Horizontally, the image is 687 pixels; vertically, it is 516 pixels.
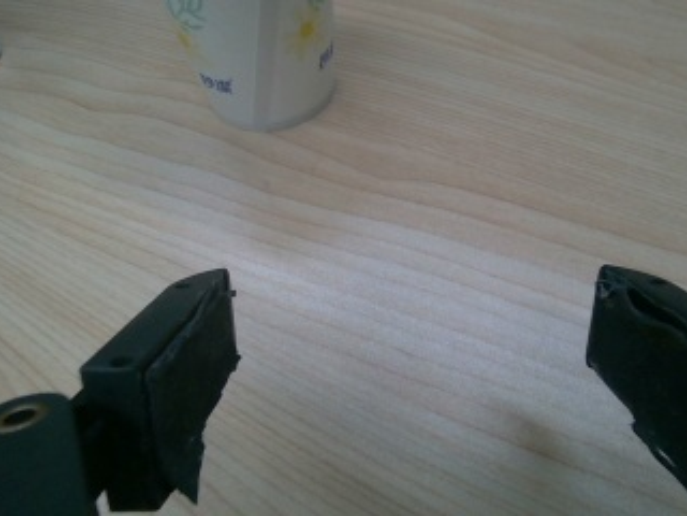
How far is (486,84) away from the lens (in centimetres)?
19.6

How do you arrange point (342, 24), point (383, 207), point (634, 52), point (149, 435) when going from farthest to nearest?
point (342, 24) > point (634, 52) > point (383, 207) > point (149, 435)

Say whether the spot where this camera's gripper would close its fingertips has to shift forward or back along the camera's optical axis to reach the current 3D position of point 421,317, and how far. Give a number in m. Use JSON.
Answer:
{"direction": "forward", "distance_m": 0.024}

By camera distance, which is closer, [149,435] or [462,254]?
[149,435]

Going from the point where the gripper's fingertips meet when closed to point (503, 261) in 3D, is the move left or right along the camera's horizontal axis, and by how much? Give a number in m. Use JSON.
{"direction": "right", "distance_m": 0.035}

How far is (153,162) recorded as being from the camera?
0.602ft

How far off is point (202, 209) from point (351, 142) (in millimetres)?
61

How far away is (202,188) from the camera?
174mm

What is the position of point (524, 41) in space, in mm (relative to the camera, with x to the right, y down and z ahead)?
(85, -101, 212)

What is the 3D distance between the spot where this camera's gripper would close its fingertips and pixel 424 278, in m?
0.033

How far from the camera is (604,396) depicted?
118mm

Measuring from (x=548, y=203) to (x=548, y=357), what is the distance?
0.188ft

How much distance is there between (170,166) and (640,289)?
0.161 m

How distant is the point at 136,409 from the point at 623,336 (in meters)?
0.078

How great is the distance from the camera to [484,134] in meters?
0.178

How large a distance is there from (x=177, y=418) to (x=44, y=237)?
0.128m

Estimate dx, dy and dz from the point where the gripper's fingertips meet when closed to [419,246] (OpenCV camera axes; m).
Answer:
(0.009, -0.010, 0.039)

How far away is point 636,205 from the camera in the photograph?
0.152 m

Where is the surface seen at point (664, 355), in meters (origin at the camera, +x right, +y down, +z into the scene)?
(0.050, 0.015, 0.069)

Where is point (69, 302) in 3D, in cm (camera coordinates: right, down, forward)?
(-8.5, 1.4, 15.0)

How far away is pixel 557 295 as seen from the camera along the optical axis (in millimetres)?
136

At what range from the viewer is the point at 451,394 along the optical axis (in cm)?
12.2

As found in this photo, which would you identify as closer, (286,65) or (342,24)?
(286,65)

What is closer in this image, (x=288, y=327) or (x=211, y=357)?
(x=211, y=357)

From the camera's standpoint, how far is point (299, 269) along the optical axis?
14.9 centimetres

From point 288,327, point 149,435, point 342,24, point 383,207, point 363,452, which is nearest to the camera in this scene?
point 149,435
